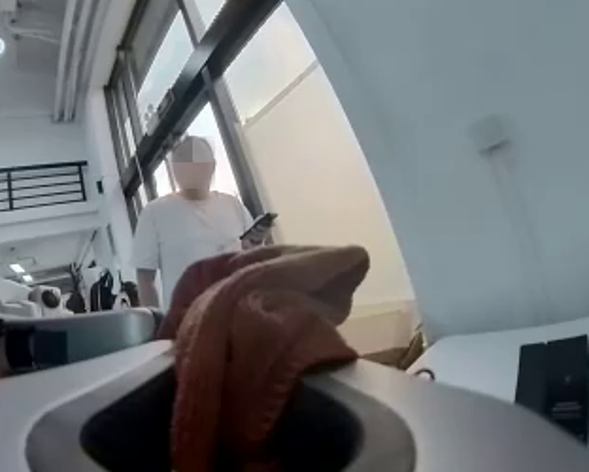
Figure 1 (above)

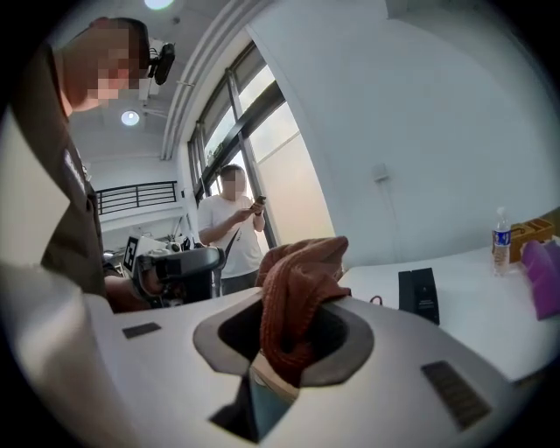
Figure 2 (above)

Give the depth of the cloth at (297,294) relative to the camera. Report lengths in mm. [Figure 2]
81

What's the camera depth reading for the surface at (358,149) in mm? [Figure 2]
638

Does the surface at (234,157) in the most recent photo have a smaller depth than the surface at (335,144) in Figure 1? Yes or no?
no

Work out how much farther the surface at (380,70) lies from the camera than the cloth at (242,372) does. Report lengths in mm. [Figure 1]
733

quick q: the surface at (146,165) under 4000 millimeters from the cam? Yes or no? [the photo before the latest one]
yes

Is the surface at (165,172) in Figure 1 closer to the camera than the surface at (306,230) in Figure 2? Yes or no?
no

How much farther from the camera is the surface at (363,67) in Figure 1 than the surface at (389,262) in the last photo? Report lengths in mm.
218

